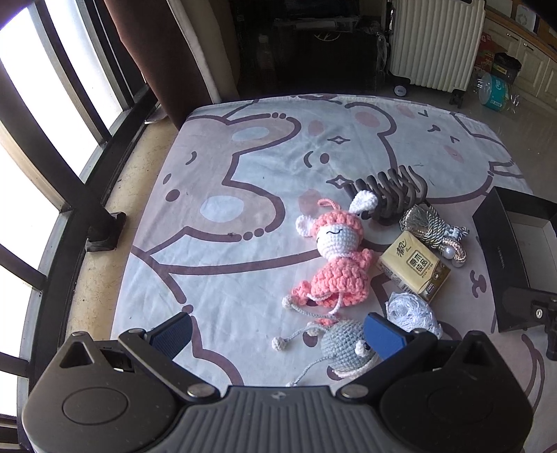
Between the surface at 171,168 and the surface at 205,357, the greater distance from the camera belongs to the surface at 171,168.
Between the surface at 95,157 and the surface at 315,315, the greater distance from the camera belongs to the surface at 95,157.
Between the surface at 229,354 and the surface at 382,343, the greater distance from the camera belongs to the surface at 229,354.
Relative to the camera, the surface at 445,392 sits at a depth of 5.1 cm.
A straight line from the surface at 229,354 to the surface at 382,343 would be 18.5 cm long.
